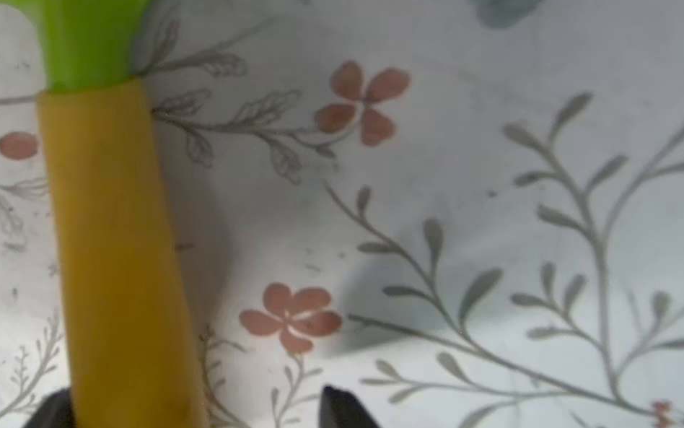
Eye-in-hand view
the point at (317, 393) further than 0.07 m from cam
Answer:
Yes
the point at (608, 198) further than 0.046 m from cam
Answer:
Yes
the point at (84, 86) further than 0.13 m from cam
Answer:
No
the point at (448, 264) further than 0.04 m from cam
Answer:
Yes
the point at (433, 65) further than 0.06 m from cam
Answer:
Yes
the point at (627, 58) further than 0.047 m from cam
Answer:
Yes
